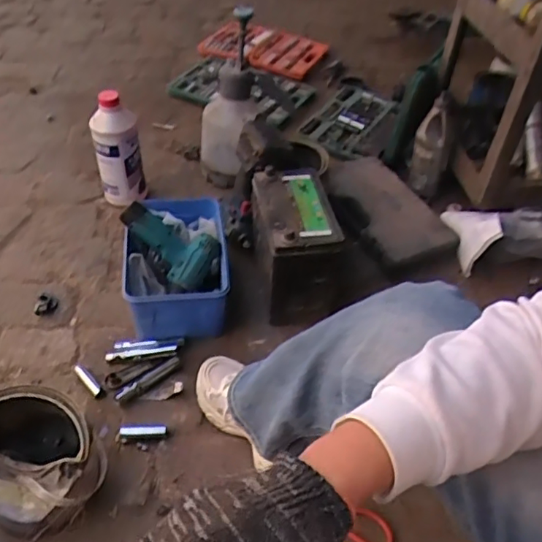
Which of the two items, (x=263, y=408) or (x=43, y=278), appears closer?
(x=263, y=408)

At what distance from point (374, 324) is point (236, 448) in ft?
1.50

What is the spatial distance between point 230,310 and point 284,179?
0.28m

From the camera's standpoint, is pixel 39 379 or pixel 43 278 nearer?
pixel 39 379

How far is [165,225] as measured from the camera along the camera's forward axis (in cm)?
98.6

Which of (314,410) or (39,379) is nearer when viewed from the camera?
(314,410)

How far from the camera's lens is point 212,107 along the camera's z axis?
1.04m

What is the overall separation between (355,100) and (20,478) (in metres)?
1.29

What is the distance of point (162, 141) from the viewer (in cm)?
128.4

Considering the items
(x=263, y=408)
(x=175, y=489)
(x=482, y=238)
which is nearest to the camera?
(x=263, y=408)

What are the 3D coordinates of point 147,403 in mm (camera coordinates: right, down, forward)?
(-198, 213, 889)

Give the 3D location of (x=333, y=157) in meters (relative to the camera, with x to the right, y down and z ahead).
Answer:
(0.153, -0.278, 1.356)

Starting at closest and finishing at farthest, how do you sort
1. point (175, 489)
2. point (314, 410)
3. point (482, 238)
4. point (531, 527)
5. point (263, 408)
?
point (531, 527), point (314, 410), point (263, 408), point (175, 489), point (482, 238)

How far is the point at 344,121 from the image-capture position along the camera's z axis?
1535 mm

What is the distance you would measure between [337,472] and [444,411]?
78mm

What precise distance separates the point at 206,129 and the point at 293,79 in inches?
17.00

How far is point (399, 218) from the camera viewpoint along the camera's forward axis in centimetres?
121.6

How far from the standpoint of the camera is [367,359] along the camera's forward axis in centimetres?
46.7

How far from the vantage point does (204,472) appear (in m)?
0.83

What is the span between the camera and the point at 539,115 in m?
1.37

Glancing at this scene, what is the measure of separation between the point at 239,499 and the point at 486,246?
42.14 inches

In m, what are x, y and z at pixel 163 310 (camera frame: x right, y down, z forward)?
(-0.177, 0.066, 0.919)

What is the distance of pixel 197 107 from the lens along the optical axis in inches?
52.32
